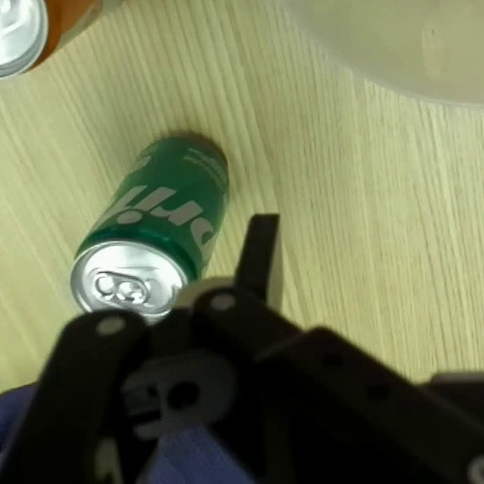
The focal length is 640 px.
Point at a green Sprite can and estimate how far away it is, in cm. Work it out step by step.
Pixel: (143, 252)
Edges: (111, 202), (206, 265)
Size in the image = √((206 - 111)² + (265 - 202)²) = 114 px
Actual size ≈ 5.2 cm
Depth = focal length × actual size / size in the image = 640 × 5.2 / 114 = 29.2 cm
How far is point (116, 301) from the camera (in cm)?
28.0
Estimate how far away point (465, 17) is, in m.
0.30
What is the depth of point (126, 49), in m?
0.33
